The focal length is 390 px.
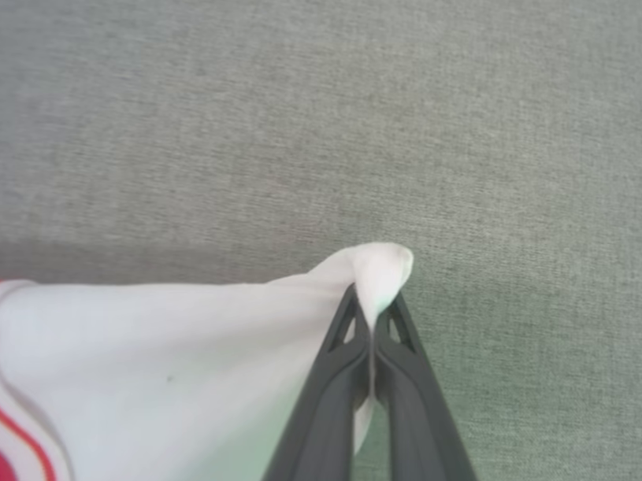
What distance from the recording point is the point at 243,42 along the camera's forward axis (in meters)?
0.160

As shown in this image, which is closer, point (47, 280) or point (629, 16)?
point (47, 280)

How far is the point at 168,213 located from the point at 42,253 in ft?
0.143

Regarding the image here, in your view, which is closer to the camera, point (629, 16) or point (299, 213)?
point (299, 213)

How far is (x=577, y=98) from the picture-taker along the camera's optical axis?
0.513 feet

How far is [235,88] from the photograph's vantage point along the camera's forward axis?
6.11 inches

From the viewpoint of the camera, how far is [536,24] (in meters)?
0.165

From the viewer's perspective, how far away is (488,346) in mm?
136

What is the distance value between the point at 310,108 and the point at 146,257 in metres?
0.081

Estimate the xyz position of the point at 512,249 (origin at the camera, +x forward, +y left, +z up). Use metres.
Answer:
(0.142, -0.073, -0.004)

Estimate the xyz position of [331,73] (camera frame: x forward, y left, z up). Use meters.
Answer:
(0.157, -0.004, 0.068)

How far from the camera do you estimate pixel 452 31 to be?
163 millimetres

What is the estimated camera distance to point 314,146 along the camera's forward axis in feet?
0.491

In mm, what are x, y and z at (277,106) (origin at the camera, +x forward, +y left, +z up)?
(153, 16, 52)

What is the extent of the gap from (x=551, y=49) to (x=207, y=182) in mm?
159

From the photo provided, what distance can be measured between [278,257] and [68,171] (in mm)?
81

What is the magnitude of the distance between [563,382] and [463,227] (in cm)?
6.6

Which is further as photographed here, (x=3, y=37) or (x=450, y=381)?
(x=3, y=37)

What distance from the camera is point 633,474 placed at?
0.128 m

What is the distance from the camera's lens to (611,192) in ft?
0.483

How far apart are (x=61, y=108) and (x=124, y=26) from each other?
0.136 ft
